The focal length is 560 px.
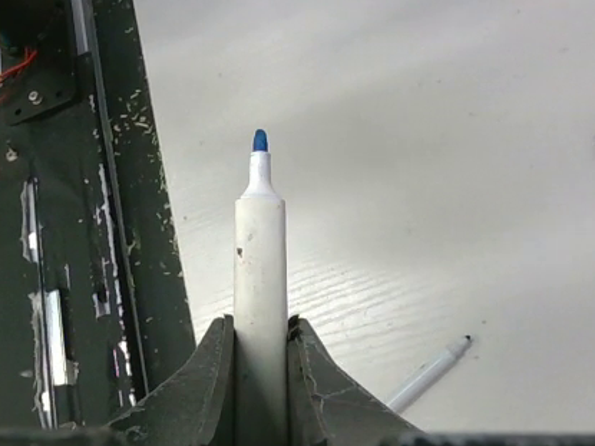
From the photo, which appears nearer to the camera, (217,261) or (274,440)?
(274,440)

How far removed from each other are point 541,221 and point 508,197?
24mm

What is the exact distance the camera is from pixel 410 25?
40.7 centimetres

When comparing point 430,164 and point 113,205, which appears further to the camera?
point 113,205

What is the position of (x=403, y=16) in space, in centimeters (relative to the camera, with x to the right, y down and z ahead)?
(7.5, -14.6, 41.2)

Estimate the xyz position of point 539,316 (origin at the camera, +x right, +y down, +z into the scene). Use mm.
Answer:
(133, 52, 310)

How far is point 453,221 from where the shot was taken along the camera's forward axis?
34.3cm

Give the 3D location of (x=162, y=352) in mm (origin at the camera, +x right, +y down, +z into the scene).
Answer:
(-89, 86, 363)

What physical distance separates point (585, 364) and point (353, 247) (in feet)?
0.47

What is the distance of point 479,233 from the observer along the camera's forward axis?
0.34 meters

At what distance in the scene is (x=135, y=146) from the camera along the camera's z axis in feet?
1.45

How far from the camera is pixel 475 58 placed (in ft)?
1.26

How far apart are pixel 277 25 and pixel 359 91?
94mm

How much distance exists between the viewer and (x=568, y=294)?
31.1 cm

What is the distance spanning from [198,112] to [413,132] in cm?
16.0

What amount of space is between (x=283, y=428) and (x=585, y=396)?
23.1cm

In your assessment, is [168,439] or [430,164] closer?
[168,439]

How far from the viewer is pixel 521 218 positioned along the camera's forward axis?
334 mm

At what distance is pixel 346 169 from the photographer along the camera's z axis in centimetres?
37.5

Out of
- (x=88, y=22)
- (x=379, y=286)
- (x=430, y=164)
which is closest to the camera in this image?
(x=379, y=286)

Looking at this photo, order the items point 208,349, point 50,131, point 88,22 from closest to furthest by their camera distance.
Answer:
point 208,349 < point 50,131 < point 88,22

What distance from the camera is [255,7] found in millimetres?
451

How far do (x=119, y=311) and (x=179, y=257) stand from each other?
5.5cm
